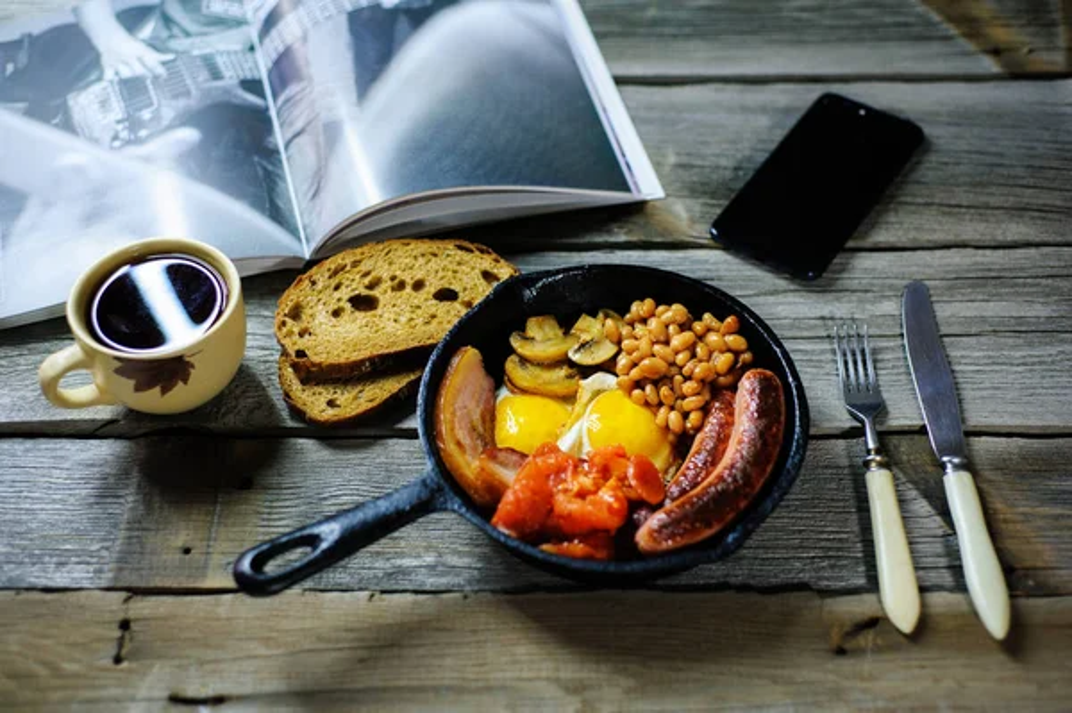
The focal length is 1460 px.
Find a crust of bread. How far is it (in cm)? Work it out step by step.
Location: (381, 304)
Edges: (279, 342), (501, 258)
Apparent span = √((501 - 279)² + (342 - 258)²) = 237 px
True span ≈ 13.5 cm
Depth = focal length × true span / apparent span = 1460 × 13.5 / 237 = 83.2 cm
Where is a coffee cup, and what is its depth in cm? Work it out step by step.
Location: (152, 329)
Edges: (45, 394), (238, 276)
Apparent span = √((238 - 45)² + (394 - 276)²) = 226 px
True span ≈ 11.7 cm
Depth = focal length × true span / apparent span = 1460 × 11.7 / 226 = 75.6 cm
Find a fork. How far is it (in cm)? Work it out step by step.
Location: (878, 476)
Edges: (849, 326), (910, 633)
Apparent span = √((910 - 849)² + (633 - 326)²) = 313 px
True span ≈ 15.8 cm
Depth = focal length × true span / apparent span = 1460 × 15.8 / 313 = 73.7 cm
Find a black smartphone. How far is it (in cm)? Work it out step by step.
Location: (817, 186)
Edges: (742, 252), (892, 115)
Apparent span = √((892 - 742)² + (252 - 115)²) = 203 px
True span ≈ 12.5 cm
Depth = focal length × true span / apparent span = 1460 × 12.5 / 203 = 89.9 cm
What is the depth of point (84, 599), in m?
0.728
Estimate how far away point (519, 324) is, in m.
0.789
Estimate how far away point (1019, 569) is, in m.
0.735
